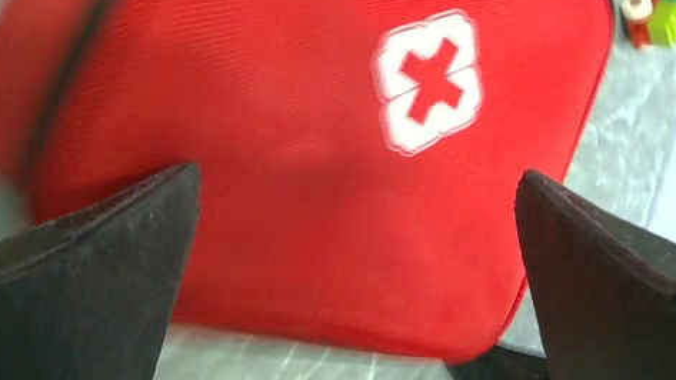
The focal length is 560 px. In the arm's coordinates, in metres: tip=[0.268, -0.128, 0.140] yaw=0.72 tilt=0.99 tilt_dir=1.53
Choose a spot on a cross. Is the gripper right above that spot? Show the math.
Cross: at (428, 70)
Spot straight below the gripper: (266, 144)
Gap right in the picture ≈ 0.071 m
Gap up in the picture ≈ 0.016 m
Picture right, in the arm's axes = (cos(yaw), sin(yaw)) = (cos(0.72), sin(0.72)) = (0.752, 0.659)
Picture up, in the arm's axes = (-sin(yaw), cos(yaw)) = (-0.659, 0.752)
Move = gap right × picture right + gap up × picture up = 0.071 × (0.752, 0.659) + 0.016 × (-0.659, 0.752) = (0.043, 0.059) m
Target = tip + move = (0.268, -0.128) + (0.043, 0.059) = (0.311, -0.069) m
Length of the move = √(0.043² + 0.059²) = 0.073 m
Lined up (within 0.02 m)? 0.073 ≥ 0.02, so no
